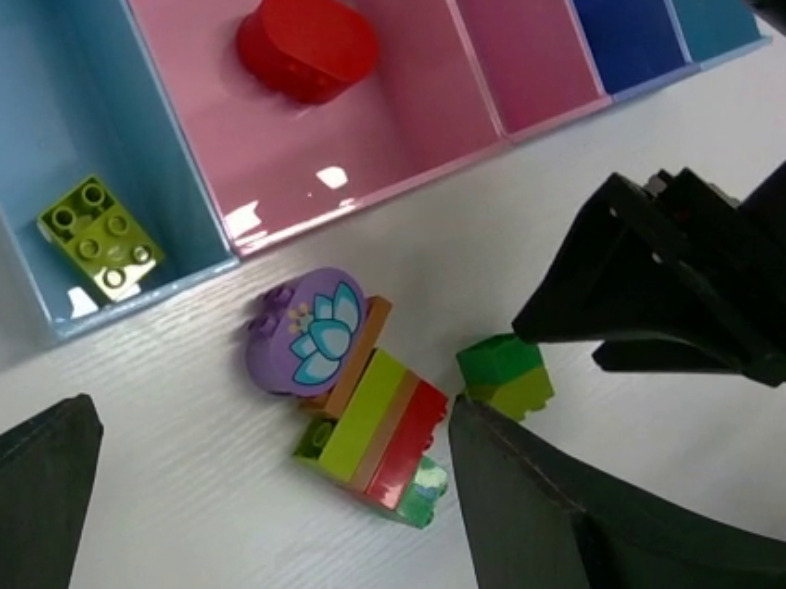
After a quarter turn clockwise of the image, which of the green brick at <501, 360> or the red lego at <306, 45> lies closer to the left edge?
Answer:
the green brick
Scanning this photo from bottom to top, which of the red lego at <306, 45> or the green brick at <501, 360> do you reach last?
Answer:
the red lego
